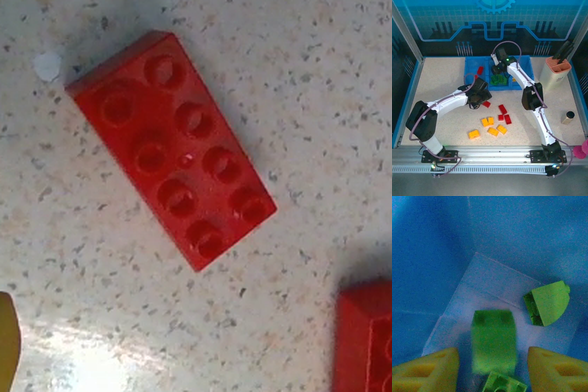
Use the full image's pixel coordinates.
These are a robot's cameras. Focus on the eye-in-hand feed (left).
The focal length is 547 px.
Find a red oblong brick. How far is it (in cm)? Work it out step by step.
Position in the image: (172, 149)
Edge pixels: (130, 180), (225, 118)
Size in pixels = √((225 − 130)² + (180 − 118)²) = 113 px
Real size ≈ 3.1 cm
Distance = focal length × real size ÷ size in pixels = 547 × 3.1 ÷ 113 = 15.0 cm
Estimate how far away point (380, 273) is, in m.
0.214
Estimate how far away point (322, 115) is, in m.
0.189
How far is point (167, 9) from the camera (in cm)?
16.1
